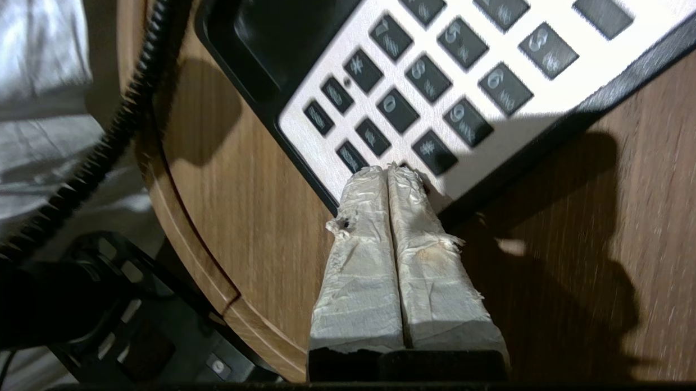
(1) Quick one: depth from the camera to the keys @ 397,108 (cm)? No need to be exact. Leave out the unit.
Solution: 13
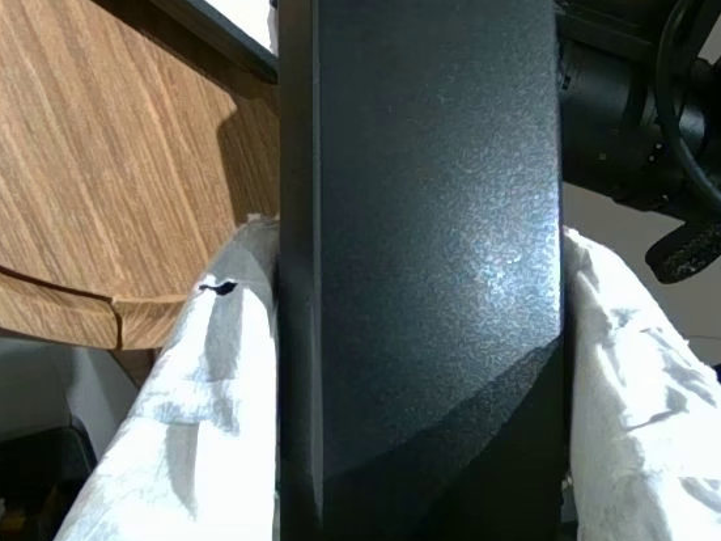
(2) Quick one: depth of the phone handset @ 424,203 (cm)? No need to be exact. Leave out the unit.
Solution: 9
